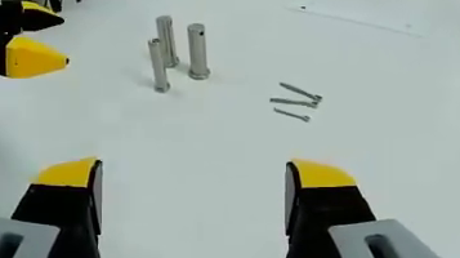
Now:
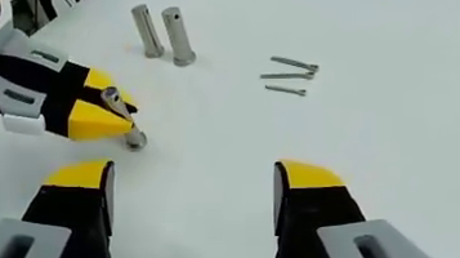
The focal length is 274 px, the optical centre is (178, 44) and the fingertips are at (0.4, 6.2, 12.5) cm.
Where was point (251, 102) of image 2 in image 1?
[259, 123]
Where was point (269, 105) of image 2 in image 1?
[276, 128]
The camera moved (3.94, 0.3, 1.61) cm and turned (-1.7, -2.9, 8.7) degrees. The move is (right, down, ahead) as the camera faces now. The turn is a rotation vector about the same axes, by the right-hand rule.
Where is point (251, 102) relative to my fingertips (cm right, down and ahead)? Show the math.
Match in image 1: (259, 123)
Lens distortion: too large to triangulate
Depth ≈ 23.5 cm
Right of the camera ≈ 6.5 cm
Down from the camera ≈ 5.2 cm
Offset = (right, down, depth) − fingertips = (6.5, 5.2, 23.5) − (0.4, 6.2, 12.5) = (6.1, -1.0, 11.0) cm
Between the fingers? no
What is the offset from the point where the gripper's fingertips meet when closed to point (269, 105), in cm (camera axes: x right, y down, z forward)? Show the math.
Match in image 1: (276, 128)
Lens distortion: too large to triangulate
Depth ≈ 22.5 cm
Right of the camera ≈ 7.9 cm
Down from the camera ≈ 5.4 cm
Offset = (right, down, depth) − fingertips = (7.9, 5.4, 22.5) − (0.4, 6.2, 12.5) = (7.5, -0.8, 10.0) cm
Between the fingers? no
